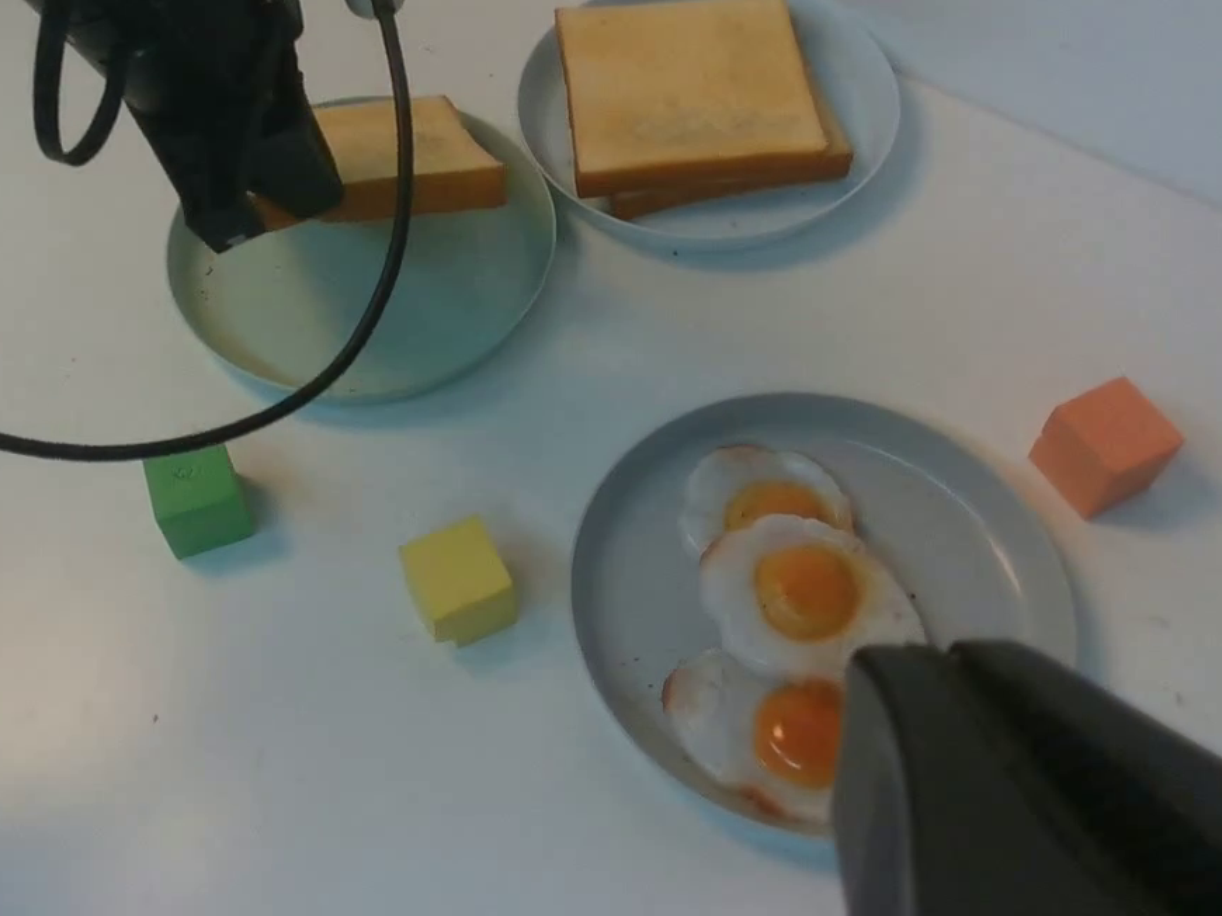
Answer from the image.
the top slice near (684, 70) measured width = 114 millimeters
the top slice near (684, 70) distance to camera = 617 millimeters
